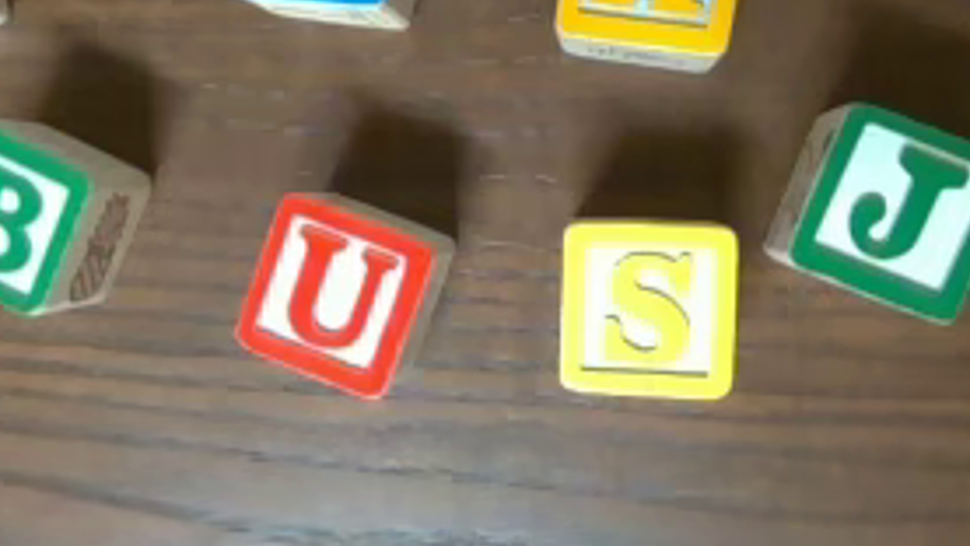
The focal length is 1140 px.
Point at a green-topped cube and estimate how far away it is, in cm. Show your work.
Position in the image: (898, 190)
Edges: (860, 290), (924, 124)
Apparent size = sqrt((924 - 860)^2 + (290 - 124)^2) = 178 px
Real size: about 3.0 cm
Depth = focal length * real size / apparent size = 1140 * 3.0 / 178 = 19.2 cm
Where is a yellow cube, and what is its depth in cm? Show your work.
Position in the image: (649, 274)
Edges: (645, 397), (652, 222)
Apparent size = sqrt((652 - 645)^2 + (397 - 222)^2) = 175 px
Real size: about 3.1 cm
Depth = focal length * real size / apparent size = 1140 * 3.1 / 175 = 20.2 cm
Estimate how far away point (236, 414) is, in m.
0.242
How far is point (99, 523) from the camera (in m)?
0.248
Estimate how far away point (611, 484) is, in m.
0.231
